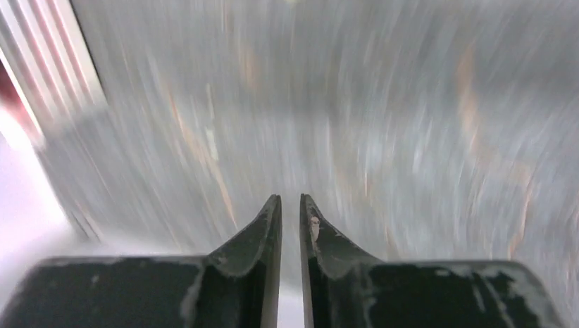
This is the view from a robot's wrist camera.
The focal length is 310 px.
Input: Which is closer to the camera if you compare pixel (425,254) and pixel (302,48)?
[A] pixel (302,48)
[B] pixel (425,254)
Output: A
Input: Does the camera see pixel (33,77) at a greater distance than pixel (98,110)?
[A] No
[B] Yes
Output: A
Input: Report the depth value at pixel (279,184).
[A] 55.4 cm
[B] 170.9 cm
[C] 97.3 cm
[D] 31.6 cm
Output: D
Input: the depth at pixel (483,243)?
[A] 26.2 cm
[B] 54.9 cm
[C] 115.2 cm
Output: A
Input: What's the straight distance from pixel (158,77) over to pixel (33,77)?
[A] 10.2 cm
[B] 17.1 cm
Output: A
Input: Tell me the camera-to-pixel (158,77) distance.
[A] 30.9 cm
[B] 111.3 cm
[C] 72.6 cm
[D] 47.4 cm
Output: A
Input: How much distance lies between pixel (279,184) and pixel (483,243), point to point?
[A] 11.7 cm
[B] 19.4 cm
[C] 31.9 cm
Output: B
